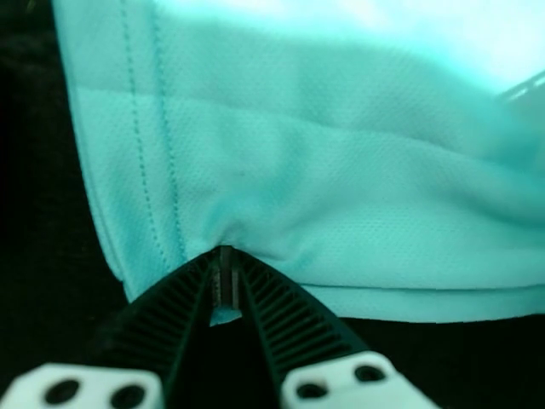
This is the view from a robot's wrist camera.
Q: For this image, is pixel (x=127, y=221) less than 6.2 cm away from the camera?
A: no
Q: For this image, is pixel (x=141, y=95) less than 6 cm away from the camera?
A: no
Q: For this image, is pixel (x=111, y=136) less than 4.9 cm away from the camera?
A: no
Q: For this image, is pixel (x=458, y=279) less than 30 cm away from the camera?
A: yes
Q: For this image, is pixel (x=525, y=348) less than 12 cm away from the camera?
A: no
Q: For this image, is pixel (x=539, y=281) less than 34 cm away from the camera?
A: yes
